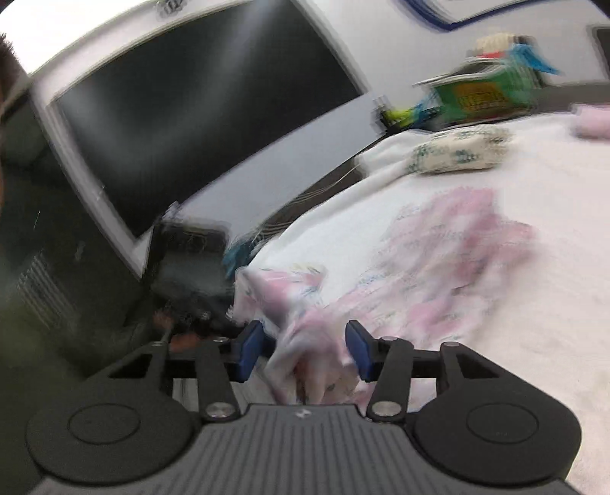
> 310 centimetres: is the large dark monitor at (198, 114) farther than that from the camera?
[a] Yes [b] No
[b] No
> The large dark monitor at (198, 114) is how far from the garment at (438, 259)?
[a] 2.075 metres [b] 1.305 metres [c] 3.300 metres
[a] 2.075 metres
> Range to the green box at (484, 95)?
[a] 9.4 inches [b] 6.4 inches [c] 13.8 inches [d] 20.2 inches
[d] 20.2 inches
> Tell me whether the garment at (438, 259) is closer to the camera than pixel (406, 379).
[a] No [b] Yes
[a] No
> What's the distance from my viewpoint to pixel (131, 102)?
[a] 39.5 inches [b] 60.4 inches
[b] 60.4 inches
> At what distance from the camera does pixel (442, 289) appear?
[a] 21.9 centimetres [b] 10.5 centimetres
[a] 21.9 centimetres
